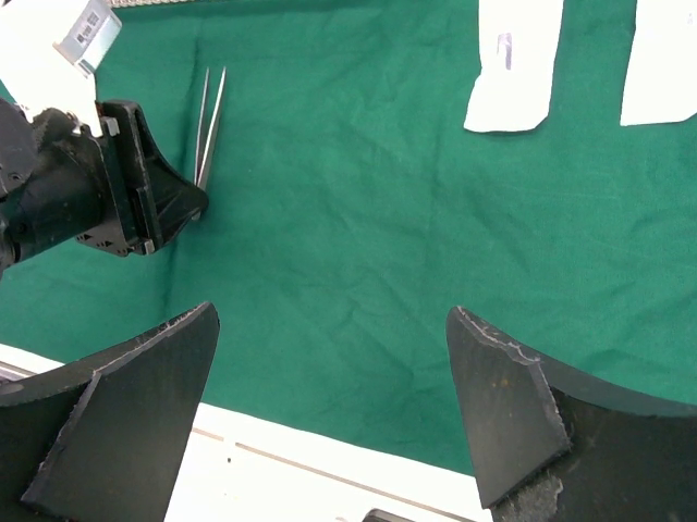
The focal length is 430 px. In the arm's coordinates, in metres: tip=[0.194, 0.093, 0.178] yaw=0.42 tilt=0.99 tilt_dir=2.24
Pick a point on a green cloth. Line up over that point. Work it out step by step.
Green cloth: at (364, 216)
Going straight down, the gripper lands at: (422, 304)
Offset right in the image ≈ -0.044 m
Offset up in the image ≈ 0.064 m
Image right, in the arm's axes = (cos(yaw), sin(yaw)) = (cos(0.42), sin(0.42)) = (0.913, 0.408)
Image up, in the arm's axes = (-sin(yaw), cos(yaw)) = (-0.408, 0.913)
Move = offset right * image right + offset up * image up = -0.044 * (0.913, 0.408) + 0.064 * (-0.408, 0.913) = (-0.066, 0.040) m
Goal = tip + move = (0.194, 0.093) + (-0.066, 0.040) = (0.128, 0.133) m
Distance to move = sqrt((-0.066)^2 + 0.040^2) = 0.077 m
Already lined up (within 0.02 m)? 0.077 >= 0.02, so no
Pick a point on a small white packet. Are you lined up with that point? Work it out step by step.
Small white packet: at (518, 29)
Going straight down, the gripper lands at: (422, 304)
Offset right in the image ≈ 0.067 m
Offset up in the image ≈ 0.184 m
Image right, in the arm's axes = (cos(yaw), sin(yaw)) = (cos(0.42), sin(0.42)) = (0.913, 0.408)
Image up, in the arm's axes = (-sin(yaw), cos(yaw)) = (-0.408, 0.913)
Move = offset right * image right + offset up * image up = 0.067 * (0.913, 0.408) + 0.184 * (-0.408, 0.913) = (-0.014, 0.195) m
Goal = tip + move = (0.194, 0.093) + (-0.014, 0.195) = (0.180, 0.288) m
Distance to move = sqrt((-0.014)^2 + 0.195^2) = 0.196 m
Lined up (within 0.02 m)? 0.196 >= 0.02, so no
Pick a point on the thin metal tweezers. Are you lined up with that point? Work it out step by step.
Thin metal tweezers: at (207, 135)
Going straight down, the gripper lands at: (422, 304)
Offset right in the image ≈ -0.187 m
Offset up in the image ≈ 0.144 m
Image right, in the arm's axes = (cos(yaw), sin(yaw)) = (cos(0.42), sin(0.42)) = (0.913, 0.408)
Image up, in the arm's axes = (-sin(yaw), cos(yaw)) = (-0.408, 0.913)
Move = offset right * image right + offset up * image up = -0.187 * (0.913, 0.408) + 0.144 * (-0.408, 0.913) = (-0.229, 0.055) m
Goal = tip + move = (0.194, 0.093) + (-0.229, 0.055) = (-0.035, 0.148) m
Distance to move = sqrt((-0.229)^2 + 0.055^2) = 0.236 m
Lined up (within 0.02 m)? 0.236 >= 0.02, so no
